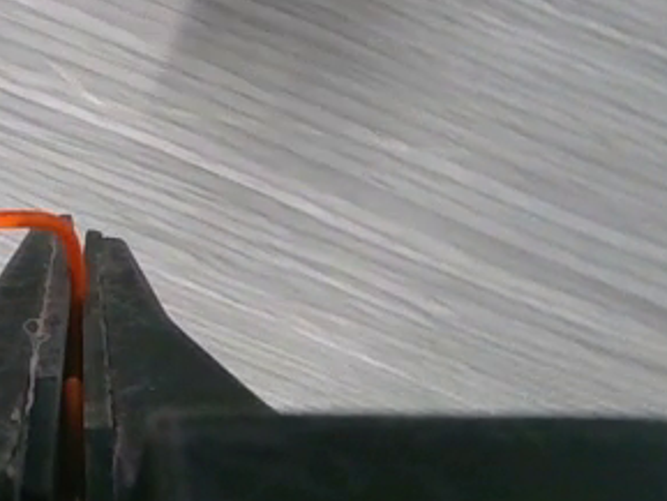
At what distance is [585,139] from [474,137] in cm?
1.8

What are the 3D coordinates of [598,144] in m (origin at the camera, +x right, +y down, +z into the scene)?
(0.044, -0.019, 0.186)

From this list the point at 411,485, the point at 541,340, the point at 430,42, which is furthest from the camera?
the point at 541,340

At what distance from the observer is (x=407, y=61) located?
0.178 metres

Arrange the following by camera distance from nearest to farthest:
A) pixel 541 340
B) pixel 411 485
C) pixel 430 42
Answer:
pixel 411 485
pixel 430 42
pixel 541 340

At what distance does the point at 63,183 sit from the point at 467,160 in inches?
3.04

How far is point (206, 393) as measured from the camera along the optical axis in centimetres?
8.7

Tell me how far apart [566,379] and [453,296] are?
0.030 metres

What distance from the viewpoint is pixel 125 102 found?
0.604ft

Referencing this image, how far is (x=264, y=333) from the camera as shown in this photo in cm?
21.6

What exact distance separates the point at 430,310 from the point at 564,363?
0.093 ft

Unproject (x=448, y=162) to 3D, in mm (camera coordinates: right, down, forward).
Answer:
(20, -16, 190)

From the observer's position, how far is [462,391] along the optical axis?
222 millimetres

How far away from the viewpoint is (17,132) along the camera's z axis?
0.619ft

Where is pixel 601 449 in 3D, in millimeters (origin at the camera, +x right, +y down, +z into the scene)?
(9, 7, 38)

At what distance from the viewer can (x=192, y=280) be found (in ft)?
0.684

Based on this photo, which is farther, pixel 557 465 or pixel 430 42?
pixel 430 42

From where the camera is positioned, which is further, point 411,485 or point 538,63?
point 538,63

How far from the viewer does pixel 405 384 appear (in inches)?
8.72

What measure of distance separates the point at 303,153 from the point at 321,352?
4.8cm

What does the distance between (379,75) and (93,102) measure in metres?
0.053

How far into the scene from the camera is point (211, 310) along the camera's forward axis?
213 millimetres

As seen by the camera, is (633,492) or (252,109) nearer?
(633,492)
